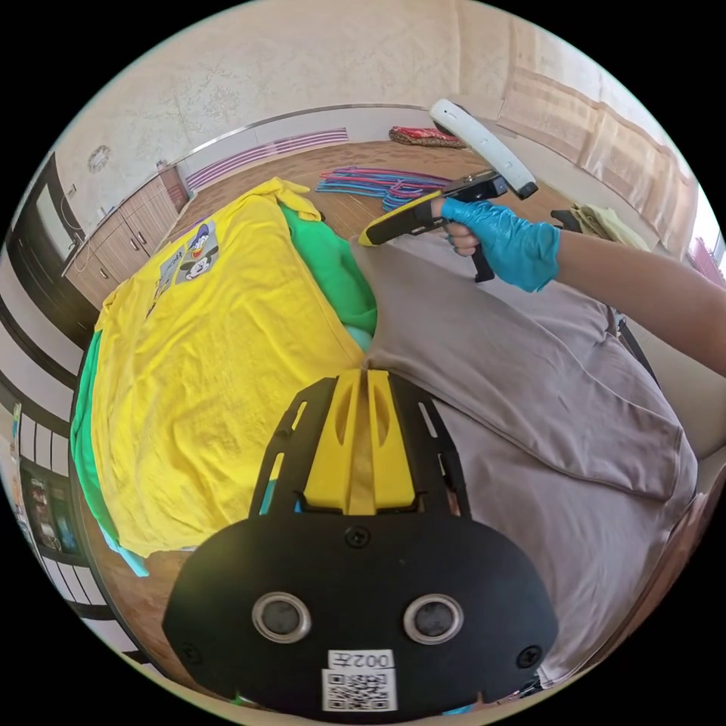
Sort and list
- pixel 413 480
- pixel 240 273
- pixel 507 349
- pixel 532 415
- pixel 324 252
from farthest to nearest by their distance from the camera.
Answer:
pixel 324 252
pixel 240 273
pixel 507 349
pixel 532 415
pixel 413 480

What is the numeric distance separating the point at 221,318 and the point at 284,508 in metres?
0.271

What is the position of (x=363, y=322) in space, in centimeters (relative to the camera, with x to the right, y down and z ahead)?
(-0.3, -5.1, 22.7)

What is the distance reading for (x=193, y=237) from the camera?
1.086ft

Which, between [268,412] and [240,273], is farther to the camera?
[240,273]

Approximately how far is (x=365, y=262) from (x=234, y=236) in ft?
0.764

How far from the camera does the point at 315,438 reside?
8.0 centimetres

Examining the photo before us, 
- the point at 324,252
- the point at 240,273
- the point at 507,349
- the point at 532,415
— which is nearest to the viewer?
the point at 532,415

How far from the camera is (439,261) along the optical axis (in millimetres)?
291

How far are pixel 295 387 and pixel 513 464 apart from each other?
0.731 feet

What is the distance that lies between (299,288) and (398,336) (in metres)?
0.131

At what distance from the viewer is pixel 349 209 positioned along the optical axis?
1.437 ft

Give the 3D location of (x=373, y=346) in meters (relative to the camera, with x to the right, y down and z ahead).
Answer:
(0.008, -0.022, 0.202)

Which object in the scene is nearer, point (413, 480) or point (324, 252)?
point (413, 480)

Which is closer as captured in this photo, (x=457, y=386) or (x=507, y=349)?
(x=457, y=386)

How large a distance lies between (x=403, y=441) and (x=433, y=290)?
0.219 meters

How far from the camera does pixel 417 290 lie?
0.243 meters

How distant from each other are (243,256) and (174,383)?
0.650 feet

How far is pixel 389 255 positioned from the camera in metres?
0.274

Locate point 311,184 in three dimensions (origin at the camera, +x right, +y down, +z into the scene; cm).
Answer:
(-19.5, -65.9, 57.9)

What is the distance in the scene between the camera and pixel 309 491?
0.062 meters

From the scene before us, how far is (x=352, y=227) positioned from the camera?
1.267 feet

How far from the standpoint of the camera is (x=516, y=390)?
19.4cm
